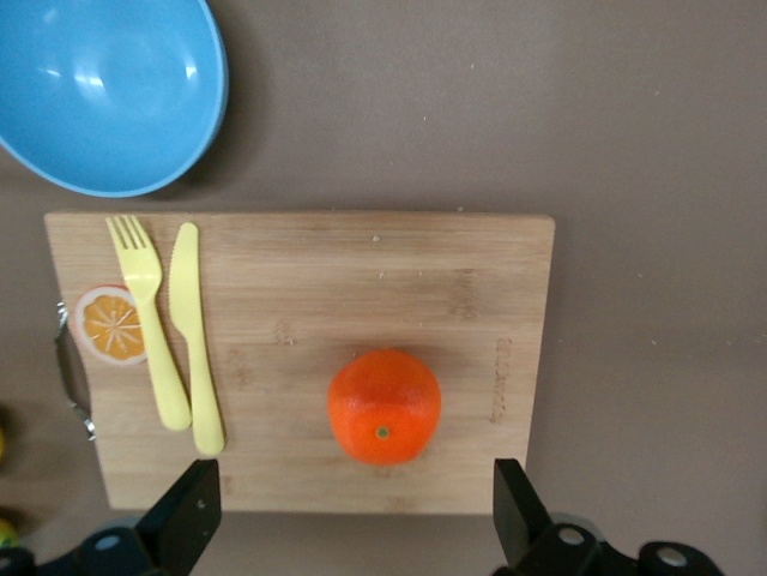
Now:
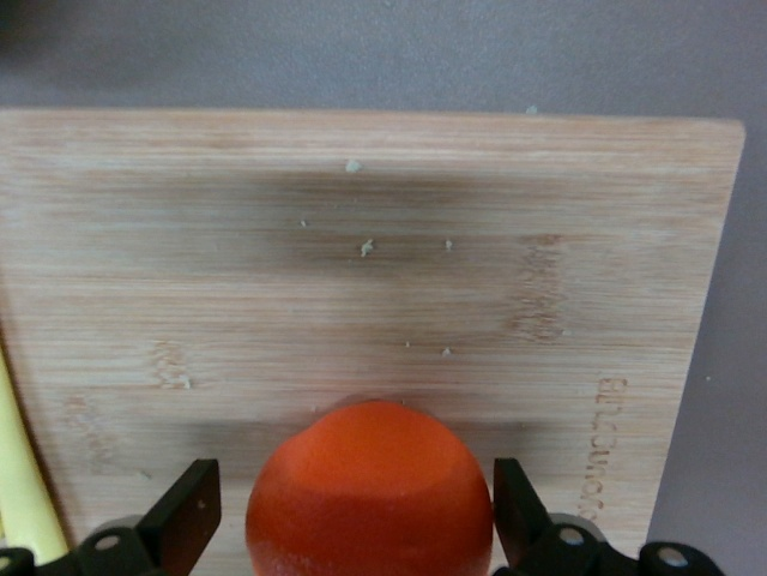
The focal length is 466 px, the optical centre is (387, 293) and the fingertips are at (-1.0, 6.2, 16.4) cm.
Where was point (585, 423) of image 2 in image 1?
[491, 362]
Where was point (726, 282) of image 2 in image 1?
[557, 290]
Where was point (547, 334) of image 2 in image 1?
[469, 316]
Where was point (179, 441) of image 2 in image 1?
[284, 372]
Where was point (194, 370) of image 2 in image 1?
[295, 335]
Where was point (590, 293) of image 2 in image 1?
[489, 296]
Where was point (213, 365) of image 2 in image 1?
[305, 332]
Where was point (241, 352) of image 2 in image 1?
[319, 325]
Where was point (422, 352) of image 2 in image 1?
[408, 325]
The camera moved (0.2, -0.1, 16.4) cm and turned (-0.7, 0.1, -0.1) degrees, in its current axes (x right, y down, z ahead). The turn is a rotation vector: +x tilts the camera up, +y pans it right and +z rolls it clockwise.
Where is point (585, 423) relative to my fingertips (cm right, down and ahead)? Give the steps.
In image 1: (491, 362)
Lens distortion: small
Corrected for the turn = (491, 362) rotated by (0.7, -0.1, 0.1) degrees = (490, 356)
Shift in x = 490 − 585 = -95 px
Pixels from centre = 490 − 387 = 103 px
Depth = (focal length × move right − pixels from centre × move ahead) / shift = (466 × 0.2 − 103 × 16.4) / (-95) = (93.2 − 1689.2) / (-95) = -1596 / (-95) = 16.8 cm
Right of the camera = (x − centre x) × depth / focal length = (585 − 387) × 16.8 / 466 = 7.1 cm
Down from the camera = (y − centre y) × depth / focal length = (423 − 293) × 16.8 / 466 = 4.7 cm
Offset = (right, down, depth) − fingertips = (7.1, 4.7, 16.8) − (-1.0, 6.2, 16.4) = (8.1, -1.5, 0.4) cm
Between the fingers? no
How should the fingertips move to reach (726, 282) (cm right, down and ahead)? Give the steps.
In image 1: (557, 290)
Lens distortion: small
Corrected for the turn = (557, 290) rotated by (0.7, -0.1, 0.1) degrees = (556, 285)
Shift in x = 556 − 726 = -170 px
Pixels from centre = 556 − 387 = 169 px
Depth = (focal length × move right − pixels from centre × move ahead) / shift = (466 × 0.2 − 169 × 16.4) / (-170) = (93.2 − 2771.6) / (-170) = -2678.4 / (-170) = 15.8 cm
Right of the camera ≈ 11.7 cm
Down from the camera ≈ -0.4 cm
Offset = (right, down, depth) − fingertips = (11.7, -0.4, 15.8) − (-1.0, 6.2, 16.4) = (12.7, -6.6, -0.6) cm
Between the fingers? no
